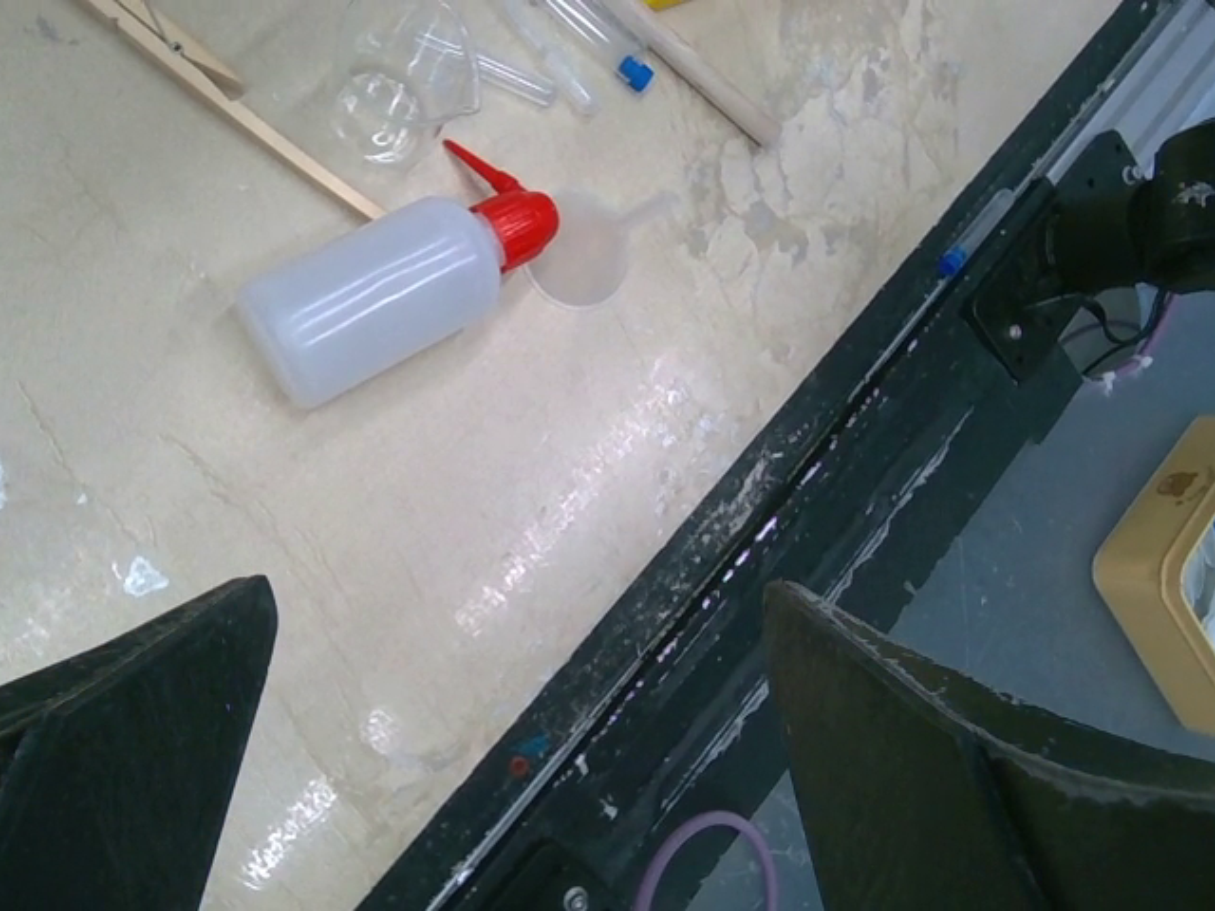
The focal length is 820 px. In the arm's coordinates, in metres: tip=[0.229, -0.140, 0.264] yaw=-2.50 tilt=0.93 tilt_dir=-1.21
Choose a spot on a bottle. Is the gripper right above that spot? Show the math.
Bottle: pixel (357, 304)
Spot straight below the gripper: (347, 531)
Offset right in the image ≈ -0.005 m
Offset up in the image ≈ 0.096 m
Image right, in the arm's axes = (cos(yaw), sin(yaw)) = (cos(-2.50), sin(-2.50)) = (-0.801, -0.598)
Image up, in the arm's axes = (-sin(yaw), cos(yaw)) = (0.598, -0.801)
Move = offset right × image right + offset up × image up = -0.005 × (-0.801, -0.598) + 0.096 × (0.598, -0.801) = (0.061, -0.074) m
Goal = tip + move = (0.229, -0.140) + (0.061, -0.074) = (0.290, -0.214) m
Length of the move = √(0.061² + (-0.074)²) = 0.096 m
Lined up (within 0.02 m)? 0.096 ≥ 0.02, so no
